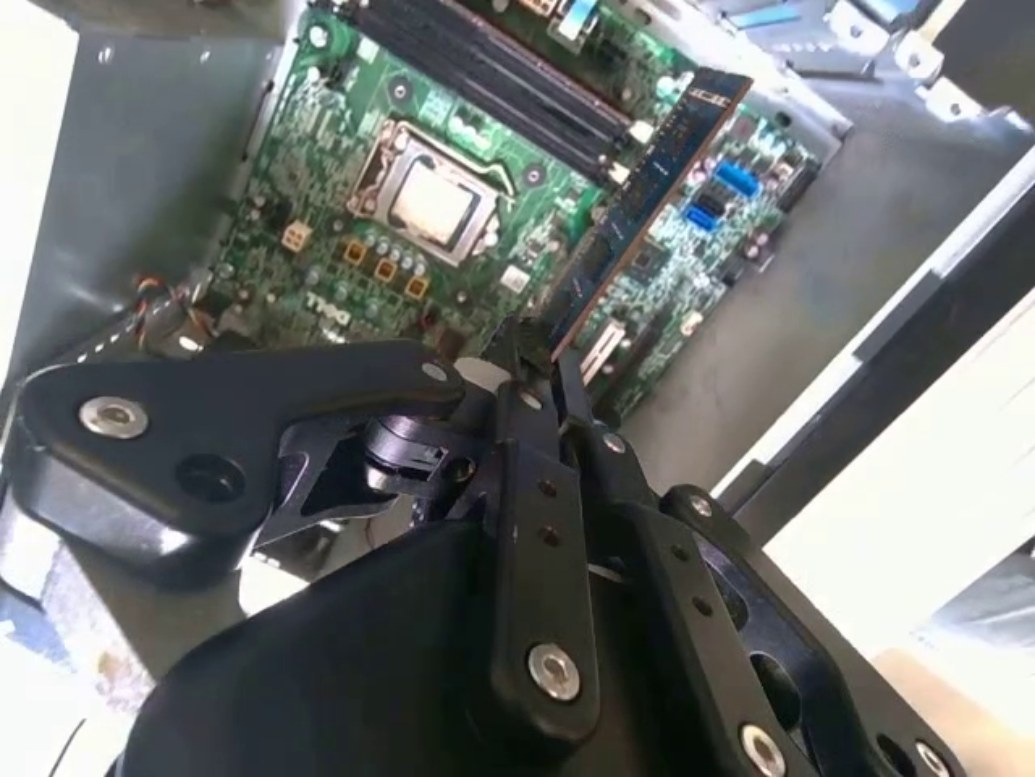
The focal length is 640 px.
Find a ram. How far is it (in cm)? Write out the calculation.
Location: (657, 180)
Edges: (550, 335), (727, 73)
Size in pixels = sqrt((727 - 550)**2 + (335 - 73)**2) = 316 px
Physical size ~ 7.0 cm
Depth = focal length * physical size / size in pixels = 640 * 7.0 / 316 = 14.2 cm
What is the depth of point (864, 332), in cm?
19.4
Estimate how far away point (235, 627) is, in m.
0.061
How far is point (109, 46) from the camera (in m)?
0.186
